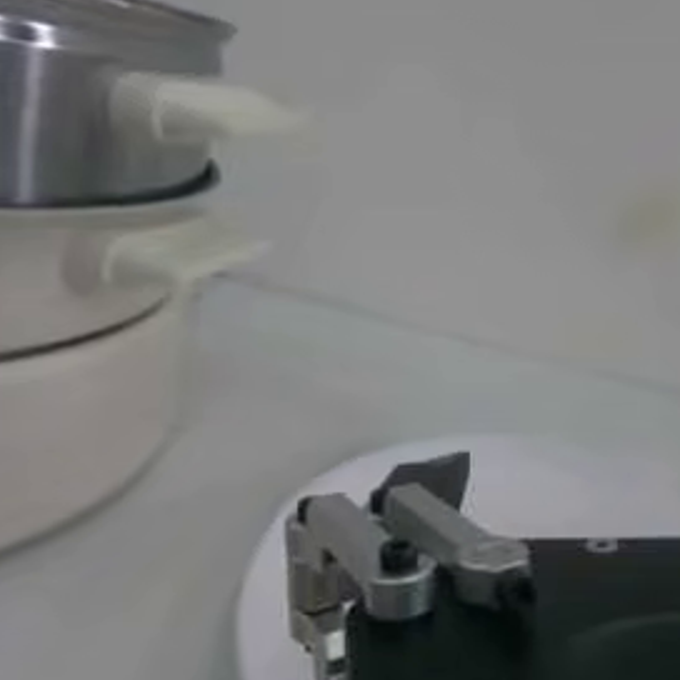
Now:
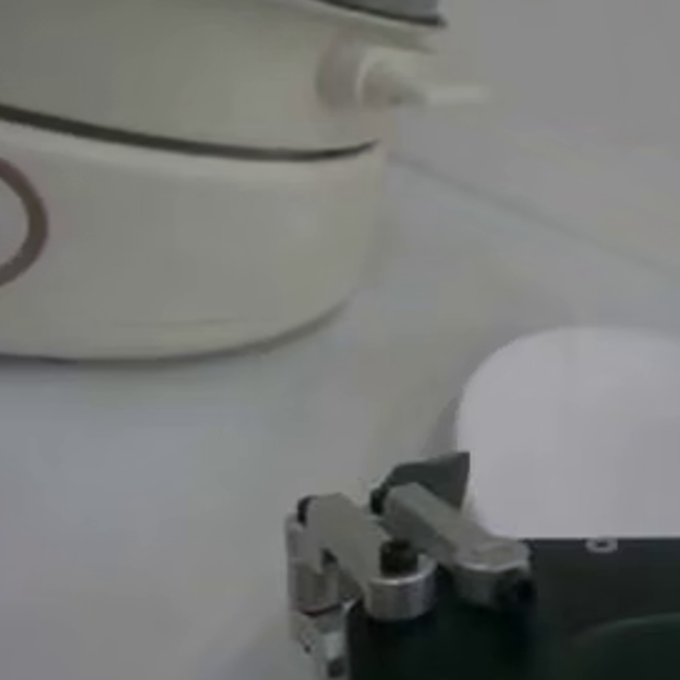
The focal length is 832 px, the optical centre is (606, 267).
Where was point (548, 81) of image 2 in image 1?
[371, 183]
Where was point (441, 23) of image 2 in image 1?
[207, 183]
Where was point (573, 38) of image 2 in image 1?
[389, 140]
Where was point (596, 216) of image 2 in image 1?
[436, 306]
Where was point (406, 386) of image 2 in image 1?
[216, 538]
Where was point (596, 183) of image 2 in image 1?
[432, 275]
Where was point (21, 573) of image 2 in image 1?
out of view
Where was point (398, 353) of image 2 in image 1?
[212, 503]
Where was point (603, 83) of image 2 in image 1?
[425, 180]
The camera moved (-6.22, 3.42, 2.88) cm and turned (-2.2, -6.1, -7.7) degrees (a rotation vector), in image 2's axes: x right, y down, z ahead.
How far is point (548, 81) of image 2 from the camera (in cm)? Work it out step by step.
In image 1: (371, 183)
Lens distortion: small
With the camera's turn undone = (371, 183) rotated by (2.2, 6.1, 7.7) degrees = (478, 129)
Parallax in x = 478 - 548 = -70 px
Pixels from centre = 478 - 606 = -128 px
Depth = (focal length * move right - pixels from centre * move ahead) / parallax = (832 * (-6.22) - (-128) * 2.88) / (-70) = (-5175.04 - (-368.64)) / (-70) = -4806.4 / (-70) = 68.7 cm
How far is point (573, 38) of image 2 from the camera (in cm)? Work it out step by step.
In image 1: (389, 140)
Lens distortion: small
With the camera's turn undone = (389, 140) rotated by (2.2, 6.1, 7.7) degrees = (501, 88)
Parallax in x = 501 - 573 = -72 px
Pixels from centre = 501 - 606 = -105 px
Depth = (focal length * move right - pixels from centre * move ahead) / parallax = (832 * (-6.22) - (-105) * 2.88) / (-72) = (-5175.04 - (-302.4)) / (-72) = -4872.64 / (-72) = 67.7 cm
